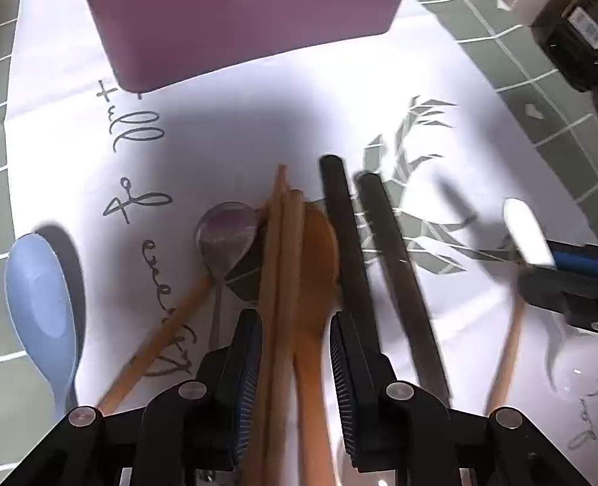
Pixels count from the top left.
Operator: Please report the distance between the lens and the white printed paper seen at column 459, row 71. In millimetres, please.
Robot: 212
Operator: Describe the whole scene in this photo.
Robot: Black gripper fingers reach in from the bottom edge over a group of spoons and long sticks, some brown and some black. They lie on a white sheet printed with cursive writing and a leafy design. A purple object stands at the top, and more dark items are at the right edge.
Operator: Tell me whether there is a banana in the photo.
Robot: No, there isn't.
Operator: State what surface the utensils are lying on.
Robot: They are on a white printed sheet laid over a green surface with pale lines.
